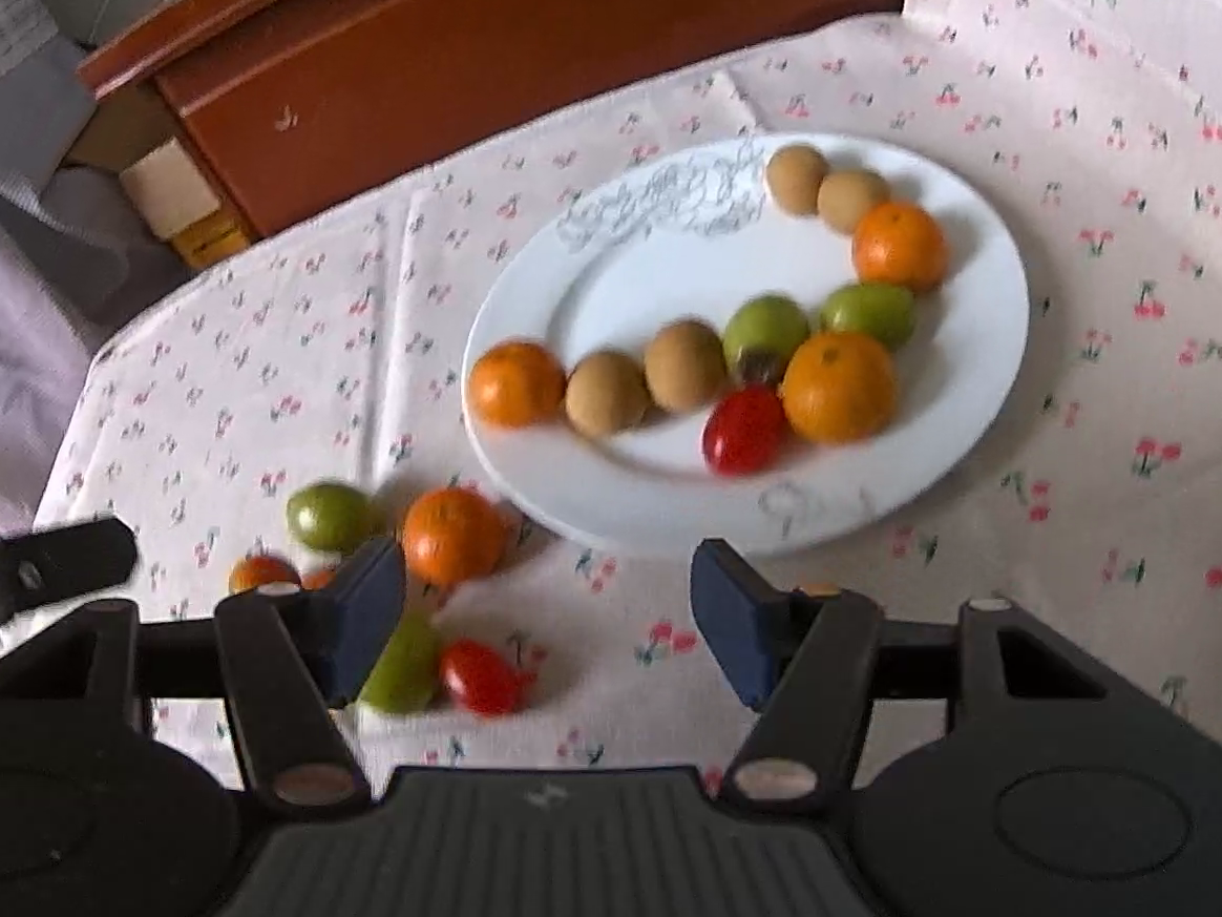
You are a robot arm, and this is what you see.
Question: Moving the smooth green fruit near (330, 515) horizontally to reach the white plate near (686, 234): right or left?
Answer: right

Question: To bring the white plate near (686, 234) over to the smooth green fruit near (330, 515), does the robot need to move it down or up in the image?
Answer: down

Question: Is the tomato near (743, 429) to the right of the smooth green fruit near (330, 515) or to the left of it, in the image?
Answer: right

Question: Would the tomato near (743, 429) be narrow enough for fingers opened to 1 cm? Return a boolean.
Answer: false

